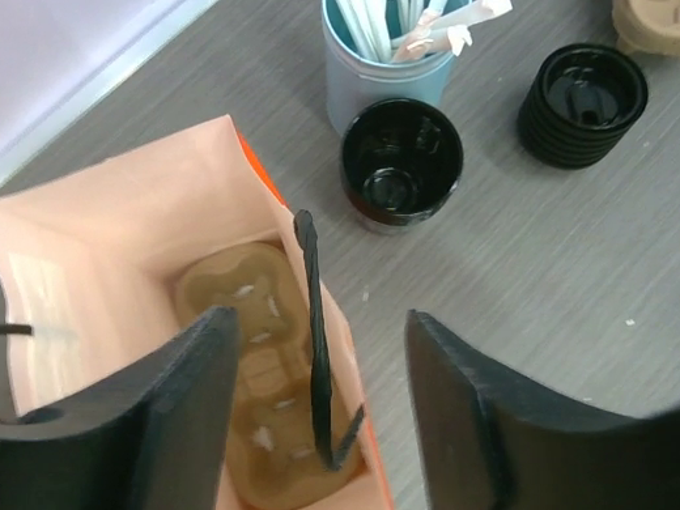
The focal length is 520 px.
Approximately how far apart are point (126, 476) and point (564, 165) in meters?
0.475

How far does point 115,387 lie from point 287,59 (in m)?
0.486

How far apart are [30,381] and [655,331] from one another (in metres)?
0.485

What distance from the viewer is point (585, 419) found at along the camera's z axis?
70 millimetres

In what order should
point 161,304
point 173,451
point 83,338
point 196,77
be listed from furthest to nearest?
1. point 196,77
2. point 161,304
3. point 83,338
4. point 173,451

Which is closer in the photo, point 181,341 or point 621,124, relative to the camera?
point 181,341

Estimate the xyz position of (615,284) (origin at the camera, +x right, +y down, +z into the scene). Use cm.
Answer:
(25.2, 2.7, 47.2)

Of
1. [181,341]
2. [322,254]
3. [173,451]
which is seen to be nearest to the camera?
[173,451]

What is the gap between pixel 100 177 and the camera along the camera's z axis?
227 millimetres

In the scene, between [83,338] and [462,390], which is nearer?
[462,390]

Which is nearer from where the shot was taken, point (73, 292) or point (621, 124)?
point (73, 292)

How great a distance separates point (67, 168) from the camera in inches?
19.68

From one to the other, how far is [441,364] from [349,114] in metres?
0.365

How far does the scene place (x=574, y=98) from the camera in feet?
1.442

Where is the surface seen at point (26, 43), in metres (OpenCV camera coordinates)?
(-0.281, -0.190, 0.453)

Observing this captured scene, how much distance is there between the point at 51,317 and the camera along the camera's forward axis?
9.26 inches

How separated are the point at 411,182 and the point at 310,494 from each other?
0.275m

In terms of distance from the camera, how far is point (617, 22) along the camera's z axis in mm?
470

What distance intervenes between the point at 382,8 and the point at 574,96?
0.183 m

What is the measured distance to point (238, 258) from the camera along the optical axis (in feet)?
1.443

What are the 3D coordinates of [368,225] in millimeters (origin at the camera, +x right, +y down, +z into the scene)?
(26, -27, 471)

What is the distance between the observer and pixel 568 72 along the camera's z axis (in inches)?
17.68

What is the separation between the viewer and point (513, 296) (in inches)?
18.54
